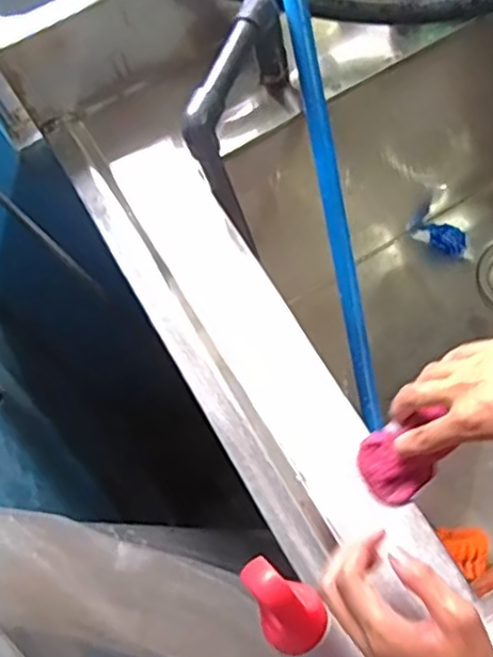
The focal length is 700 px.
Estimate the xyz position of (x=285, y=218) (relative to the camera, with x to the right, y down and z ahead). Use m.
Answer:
(0.042, -0.115, 0.737)

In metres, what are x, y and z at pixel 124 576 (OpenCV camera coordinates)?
(-0.082, 0.171, 0.496)

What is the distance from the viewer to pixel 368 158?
1104 mm

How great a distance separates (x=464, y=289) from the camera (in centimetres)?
92.3

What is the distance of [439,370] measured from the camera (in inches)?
18.67

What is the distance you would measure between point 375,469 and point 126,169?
0.352 meters

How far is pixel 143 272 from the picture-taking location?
0.602 meters

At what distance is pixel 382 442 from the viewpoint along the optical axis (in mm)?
513

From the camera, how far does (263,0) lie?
1.890ft

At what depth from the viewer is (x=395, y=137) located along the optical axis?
108.7cm

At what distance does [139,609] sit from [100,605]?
30 millimetres

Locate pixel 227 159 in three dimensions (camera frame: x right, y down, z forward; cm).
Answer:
(-1.5, -15.6, 65.5)

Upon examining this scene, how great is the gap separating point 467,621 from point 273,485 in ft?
0.555

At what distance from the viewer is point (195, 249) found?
23.91 inches

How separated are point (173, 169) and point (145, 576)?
350mm

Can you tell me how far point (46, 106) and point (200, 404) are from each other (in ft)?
1.007

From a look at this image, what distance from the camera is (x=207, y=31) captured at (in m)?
0.671
